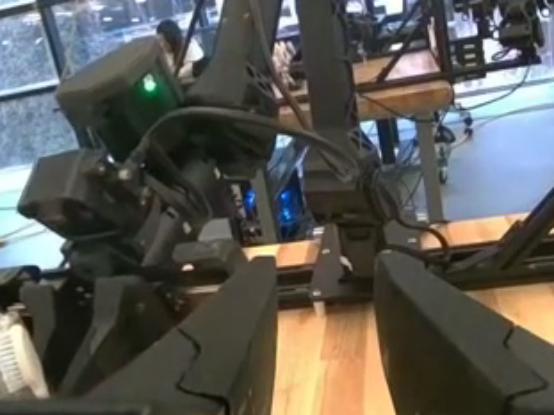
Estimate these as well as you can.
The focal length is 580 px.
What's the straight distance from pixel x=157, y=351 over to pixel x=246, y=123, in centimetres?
35.0 centimetres
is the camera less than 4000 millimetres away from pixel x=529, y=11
Yes
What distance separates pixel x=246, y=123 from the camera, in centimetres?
40.9 centimetres
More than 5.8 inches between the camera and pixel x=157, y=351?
No
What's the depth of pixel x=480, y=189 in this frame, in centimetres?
309.3 centimetres
